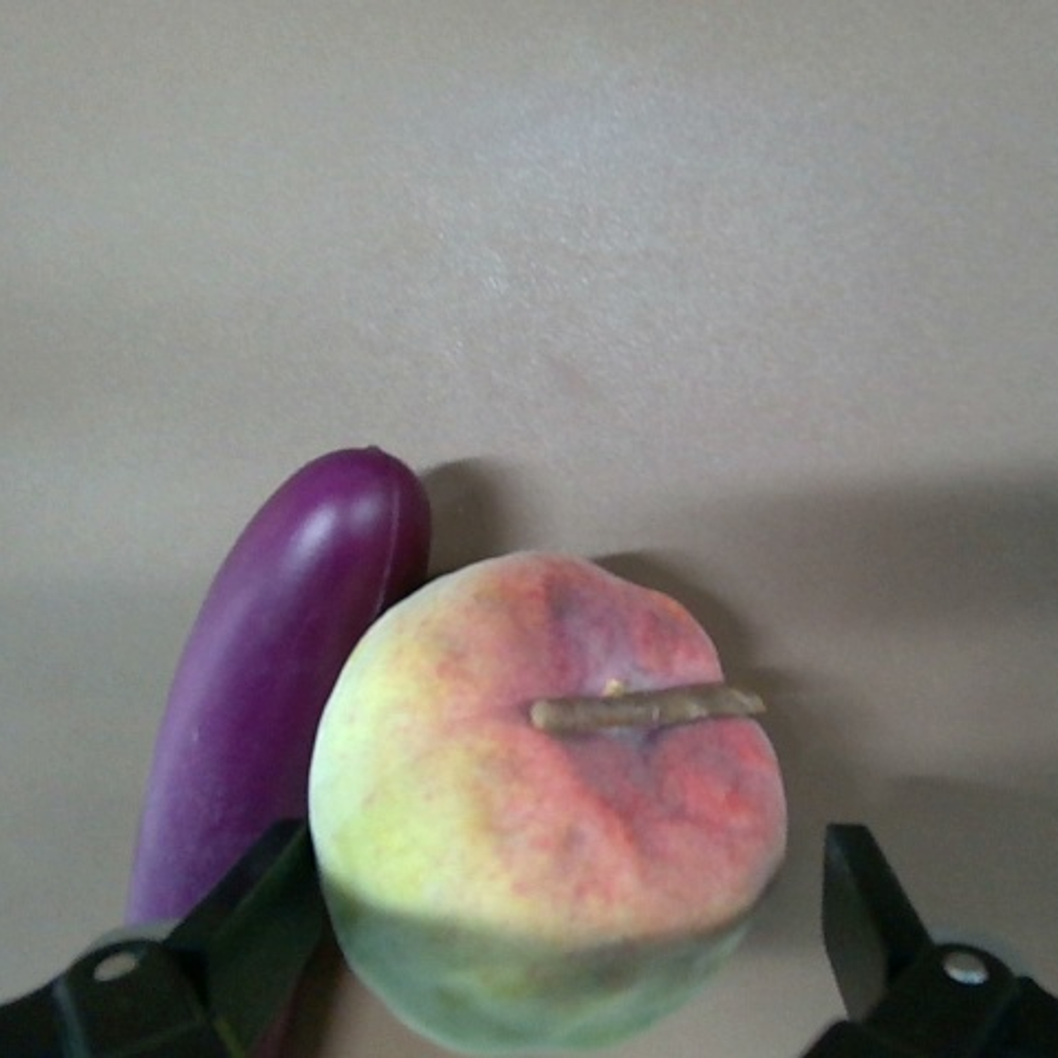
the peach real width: 3 inches.
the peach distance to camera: 5 inches.
